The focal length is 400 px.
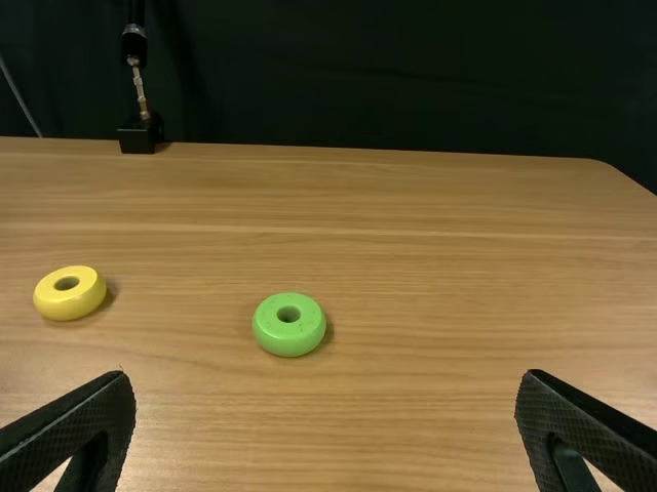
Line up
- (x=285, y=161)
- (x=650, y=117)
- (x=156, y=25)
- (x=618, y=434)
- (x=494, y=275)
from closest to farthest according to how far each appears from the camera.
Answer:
1. (x=618, y=434)
2. (x=494, y=275)
3. (x=285, y=161)
4. (x=156, y=25)
5. (x=650, y=117)

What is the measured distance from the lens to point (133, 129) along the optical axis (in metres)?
0.541

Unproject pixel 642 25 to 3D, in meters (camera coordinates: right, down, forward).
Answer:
(0.452, -0.315, 0.558)

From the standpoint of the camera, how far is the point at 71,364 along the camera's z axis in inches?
10.56

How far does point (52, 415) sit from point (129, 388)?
0.026 m

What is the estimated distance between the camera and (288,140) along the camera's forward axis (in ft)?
2.217

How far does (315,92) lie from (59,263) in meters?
0.443

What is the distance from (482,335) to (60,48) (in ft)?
2.279

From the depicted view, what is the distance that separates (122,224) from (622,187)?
0.633 metres

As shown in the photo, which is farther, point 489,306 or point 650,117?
point 650,117

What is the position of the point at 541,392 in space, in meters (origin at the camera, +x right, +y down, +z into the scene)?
(0.046, 0.031, 0.083)

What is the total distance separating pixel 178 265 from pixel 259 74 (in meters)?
0.391

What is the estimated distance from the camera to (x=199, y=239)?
394 mm

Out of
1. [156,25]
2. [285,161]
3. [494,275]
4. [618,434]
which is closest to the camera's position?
[618,434]

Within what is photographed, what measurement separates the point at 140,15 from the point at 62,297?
0.443m

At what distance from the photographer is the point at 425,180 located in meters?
0.522

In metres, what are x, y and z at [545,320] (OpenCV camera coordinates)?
(0.183, 0.059, 0.323)

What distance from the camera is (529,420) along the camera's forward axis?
0.089 metres

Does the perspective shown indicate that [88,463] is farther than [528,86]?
No

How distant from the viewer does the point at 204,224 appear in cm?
41.3

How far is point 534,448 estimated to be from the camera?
0.087 meters

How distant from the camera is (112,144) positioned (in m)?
0.575

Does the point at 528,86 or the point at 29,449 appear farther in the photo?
the point at 528,86
